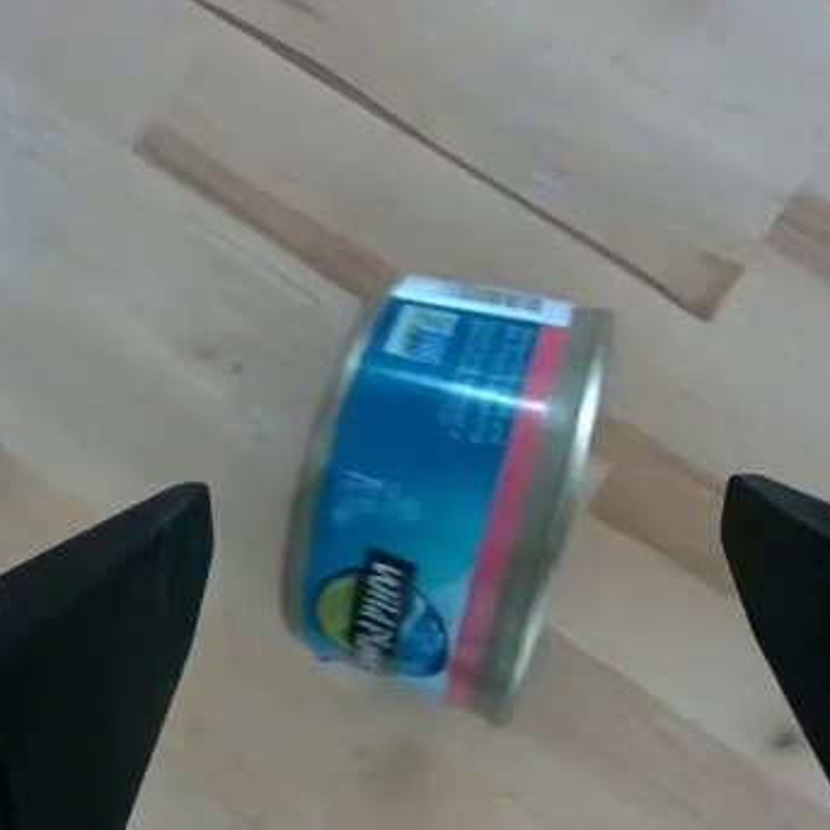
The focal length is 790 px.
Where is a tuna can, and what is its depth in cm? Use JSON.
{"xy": [446, 463], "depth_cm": 12.7}
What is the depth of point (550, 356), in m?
0.13
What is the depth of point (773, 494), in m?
0.10
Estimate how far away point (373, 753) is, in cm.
20.7
